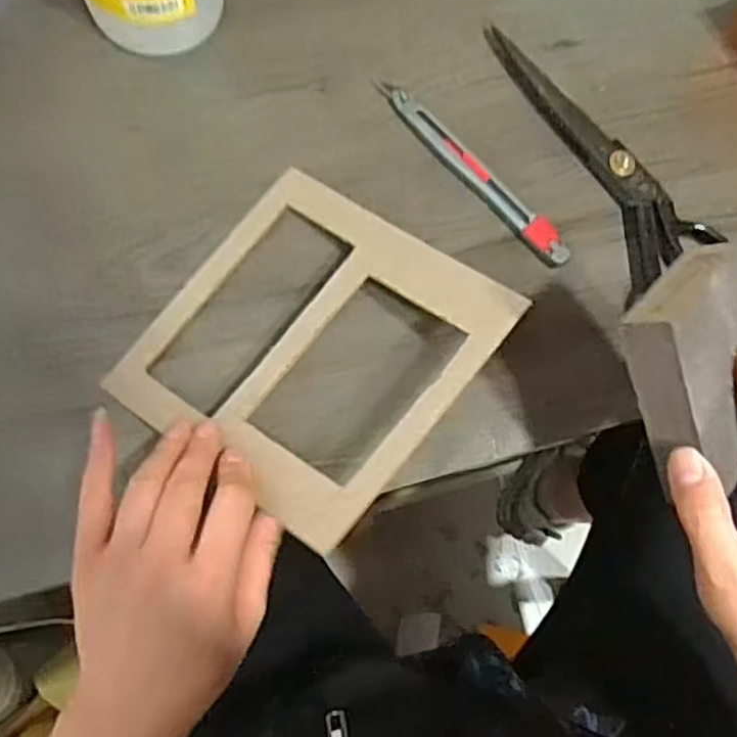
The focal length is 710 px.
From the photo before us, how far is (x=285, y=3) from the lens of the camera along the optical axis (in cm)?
47.1

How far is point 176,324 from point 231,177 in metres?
0.095

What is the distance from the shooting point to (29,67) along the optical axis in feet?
1.503

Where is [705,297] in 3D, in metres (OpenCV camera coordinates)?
(0.140, -0.028, 0.294)

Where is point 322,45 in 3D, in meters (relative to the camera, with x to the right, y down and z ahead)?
(-0.025, -0.188, 0.466)

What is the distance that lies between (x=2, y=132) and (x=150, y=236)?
0.101 metres

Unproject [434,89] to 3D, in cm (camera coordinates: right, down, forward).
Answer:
(4.2, -16.5, 46.4)

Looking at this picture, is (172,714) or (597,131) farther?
(597,131)

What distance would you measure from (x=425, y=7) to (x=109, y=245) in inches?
9.47

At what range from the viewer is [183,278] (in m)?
0.426

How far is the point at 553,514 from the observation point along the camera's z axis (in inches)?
33.65

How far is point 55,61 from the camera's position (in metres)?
0.458

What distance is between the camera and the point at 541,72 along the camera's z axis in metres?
0.463

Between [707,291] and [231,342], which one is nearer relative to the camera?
[707,291]

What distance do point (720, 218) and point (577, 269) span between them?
0.096 m

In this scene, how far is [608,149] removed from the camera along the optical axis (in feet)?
1.459

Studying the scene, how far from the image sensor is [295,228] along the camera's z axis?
43.5 cm

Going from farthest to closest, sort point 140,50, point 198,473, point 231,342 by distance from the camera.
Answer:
point 140,50
point 231,342
point 198,473

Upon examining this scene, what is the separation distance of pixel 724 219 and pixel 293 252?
10.46 inches

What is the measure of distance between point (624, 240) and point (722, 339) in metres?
0.154

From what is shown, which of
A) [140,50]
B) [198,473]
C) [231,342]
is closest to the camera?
[198,473]

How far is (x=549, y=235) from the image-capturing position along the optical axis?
1.425ft

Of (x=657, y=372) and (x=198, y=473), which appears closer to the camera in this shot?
(x=657, y=372)
